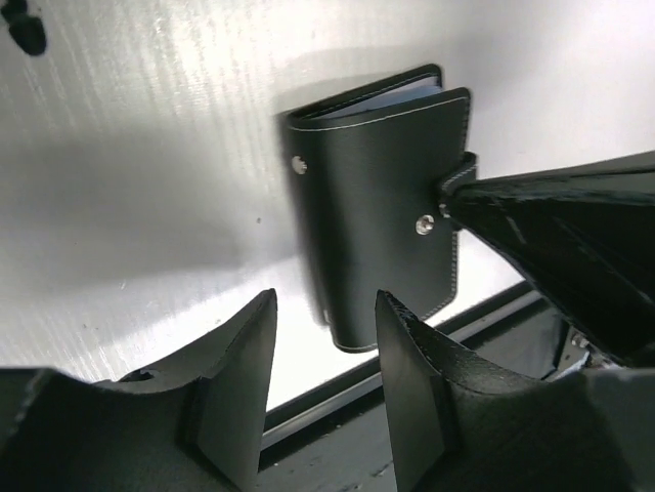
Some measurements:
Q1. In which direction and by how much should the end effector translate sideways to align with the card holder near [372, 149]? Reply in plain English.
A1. 17 millimetres right or so.

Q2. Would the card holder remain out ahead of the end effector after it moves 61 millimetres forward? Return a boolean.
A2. False

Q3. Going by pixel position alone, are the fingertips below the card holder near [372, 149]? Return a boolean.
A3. True.

